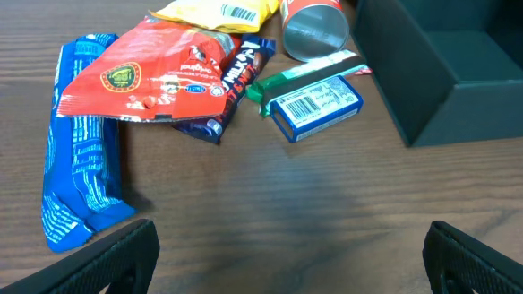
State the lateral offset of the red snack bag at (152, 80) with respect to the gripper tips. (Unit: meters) 0.101 meters left
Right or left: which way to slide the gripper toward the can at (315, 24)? Right
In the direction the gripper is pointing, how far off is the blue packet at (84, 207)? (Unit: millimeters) Roughly 67 millimeters
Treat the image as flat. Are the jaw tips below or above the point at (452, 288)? Above
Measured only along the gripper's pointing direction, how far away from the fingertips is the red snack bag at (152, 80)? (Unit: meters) Roughly 0.139 meters
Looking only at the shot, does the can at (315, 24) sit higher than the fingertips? Yes
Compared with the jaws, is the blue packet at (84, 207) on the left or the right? Left
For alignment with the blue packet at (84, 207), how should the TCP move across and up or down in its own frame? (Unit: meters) 0.125 meters left / 0.047 meters down
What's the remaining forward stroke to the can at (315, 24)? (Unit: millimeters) Roughly 232 millimeters
